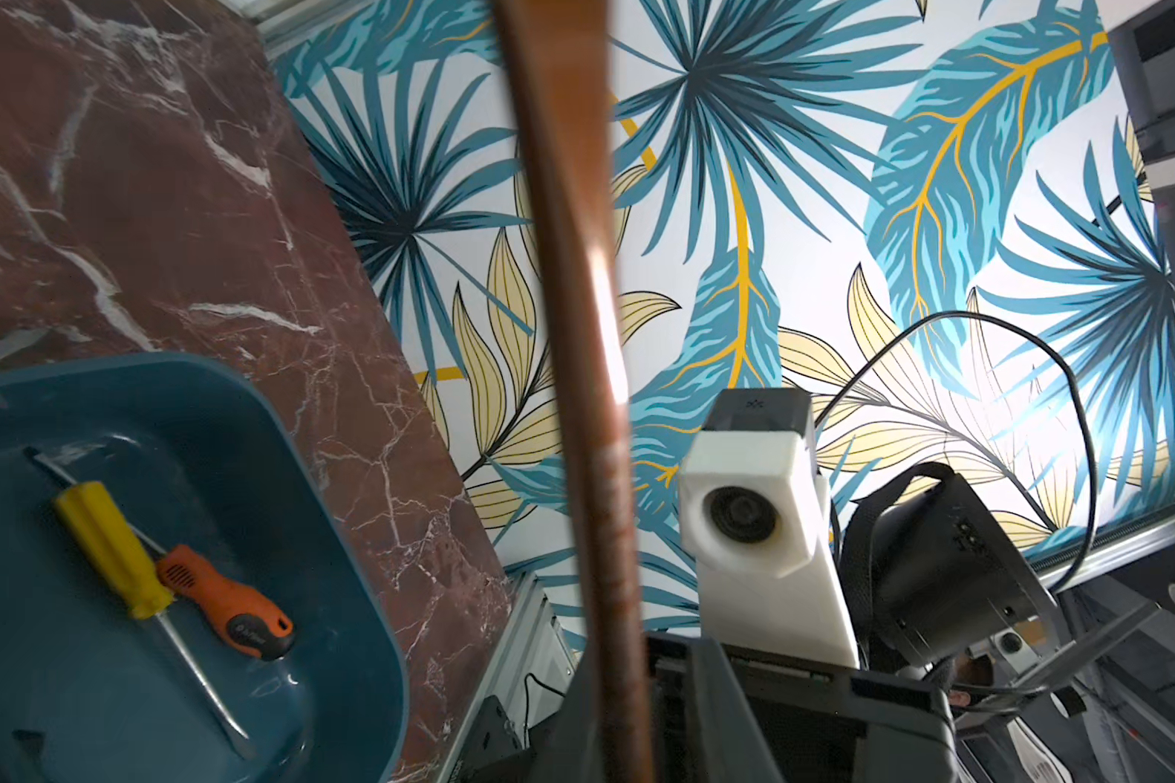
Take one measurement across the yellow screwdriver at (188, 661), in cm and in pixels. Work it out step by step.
True size ≈ 16.2 cm
Edge pixels: (71, 486), (253, 758)
Size in pixels = √((253 − 71)² + (758 − 486)²) = 327 px
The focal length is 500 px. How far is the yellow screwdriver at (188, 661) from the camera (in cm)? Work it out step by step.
Depth = focal length × true size ÷ size in pixels = 500 × 16.2 ÷ 327 = 24.8 cm
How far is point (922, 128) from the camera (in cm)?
62.5
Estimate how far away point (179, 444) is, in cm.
28.9
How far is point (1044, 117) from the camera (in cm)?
62.0
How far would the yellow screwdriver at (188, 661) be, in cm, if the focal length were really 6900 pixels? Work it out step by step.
Depth = focal length × true size ÷ size in pixels = 6900 × 16.2 ÷ 327 = 341.8 cm
